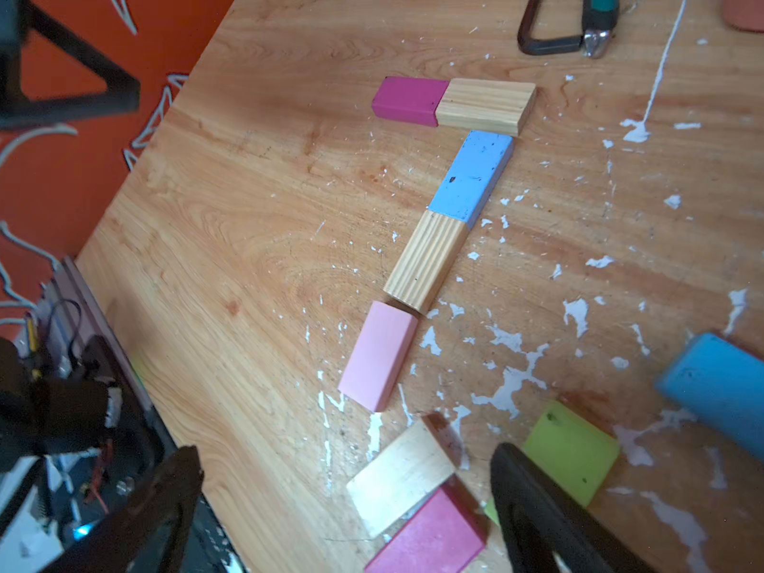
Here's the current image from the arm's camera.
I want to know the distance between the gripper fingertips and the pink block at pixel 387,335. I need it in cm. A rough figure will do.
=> 11 cm.
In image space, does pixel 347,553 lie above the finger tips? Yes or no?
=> No.
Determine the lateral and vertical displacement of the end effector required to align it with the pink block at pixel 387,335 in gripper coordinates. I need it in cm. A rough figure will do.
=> Right 2 cm; down 3 cm.
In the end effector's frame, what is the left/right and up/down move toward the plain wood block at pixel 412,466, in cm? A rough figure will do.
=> Right 3 cm; down 8 cm.
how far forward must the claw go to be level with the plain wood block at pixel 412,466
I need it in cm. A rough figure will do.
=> 5 cm.
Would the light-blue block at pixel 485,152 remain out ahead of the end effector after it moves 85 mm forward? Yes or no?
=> Yes.
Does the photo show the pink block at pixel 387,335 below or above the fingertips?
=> Above.
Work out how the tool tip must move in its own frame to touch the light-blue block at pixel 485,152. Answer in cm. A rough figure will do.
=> Right 9 cm; up 6 cm; forward 16 cm.
